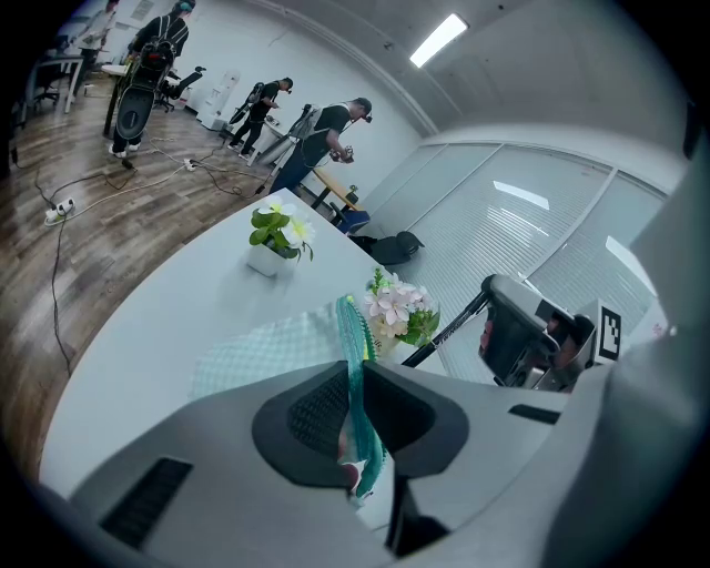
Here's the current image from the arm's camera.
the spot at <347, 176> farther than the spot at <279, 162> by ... 1.5 feet
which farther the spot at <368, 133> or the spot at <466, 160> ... the spot at <368, 133>
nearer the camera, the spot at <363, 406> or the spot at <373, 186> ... the spot at <363, 406>
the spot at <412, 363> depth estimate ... 0.5 feet
